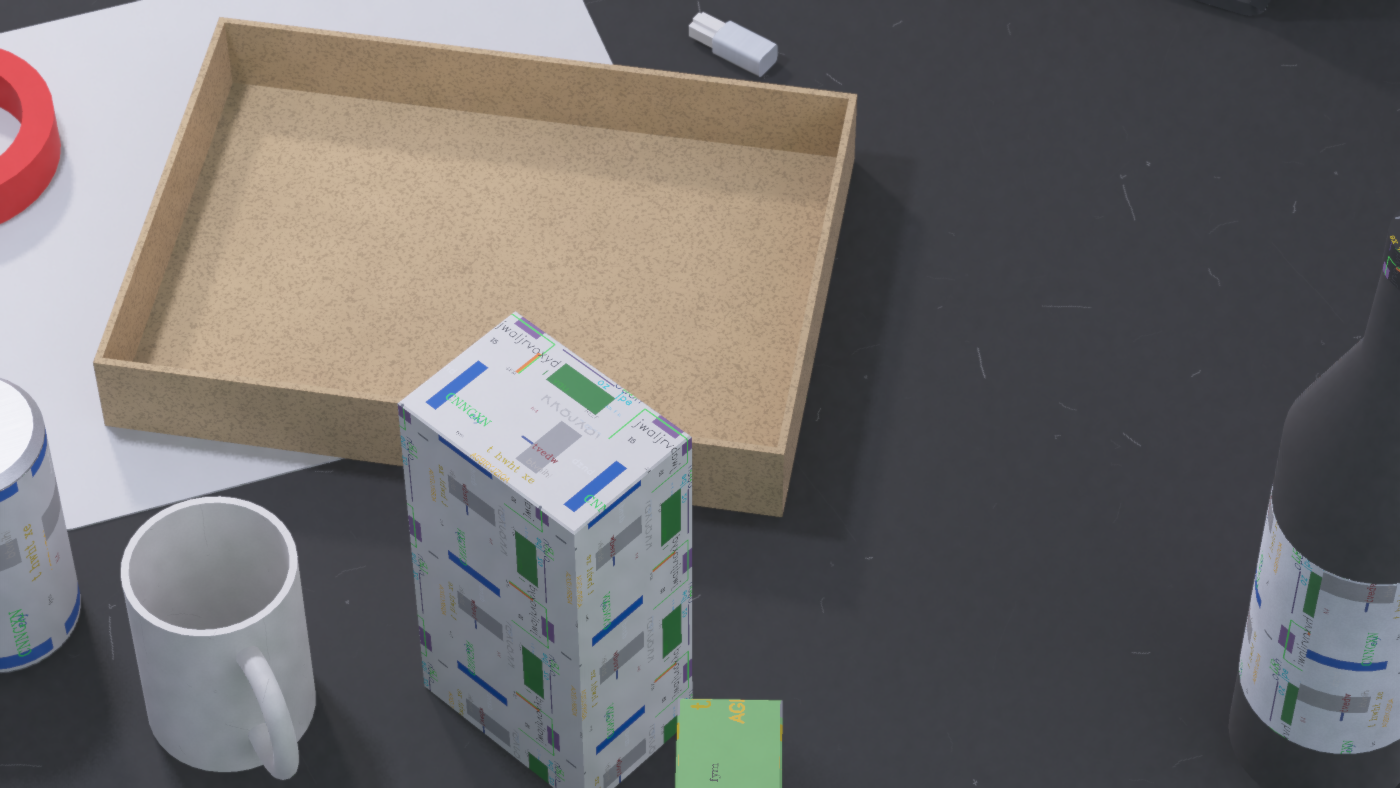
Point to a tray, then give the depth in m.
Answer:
[466, 218], 1.705 m

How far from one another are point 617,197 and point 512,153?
57 millimetres

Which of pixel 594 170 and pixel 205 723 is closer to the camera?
pixel 205 723

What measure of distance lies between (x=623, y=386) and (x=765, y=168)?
14.7cm

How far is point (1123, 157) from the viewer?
1.736 metres

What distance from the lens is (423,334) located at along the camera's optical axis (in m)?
1.660

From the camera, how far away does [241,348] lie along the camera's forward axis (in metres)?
1.654

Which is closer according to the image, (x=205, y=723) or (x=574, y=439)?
(x=574, y=439)

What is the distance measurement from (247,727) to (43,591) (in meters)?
0.104

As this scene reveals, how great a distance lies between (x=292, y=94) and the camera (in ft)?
5.764

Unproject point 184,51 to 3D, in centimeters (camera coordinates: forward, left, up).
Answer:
(178.0, 24.6, 16.4)

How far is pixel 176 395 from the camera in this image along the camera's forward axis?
1604mm

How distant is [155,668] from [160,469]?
0.530 feet

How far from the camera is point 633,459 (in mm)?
1383

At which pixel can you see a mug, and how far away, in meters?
(233, 670), 1.462 meters

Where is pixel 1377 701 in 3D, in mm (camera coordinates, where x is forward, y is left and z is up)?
(1445, -263, -119)

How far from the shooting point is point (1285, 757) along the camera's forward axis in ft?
4.868

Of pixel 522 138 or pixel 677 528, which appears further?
pixel 522 138

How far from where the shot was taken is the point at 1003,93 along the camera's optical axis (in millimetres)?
1763
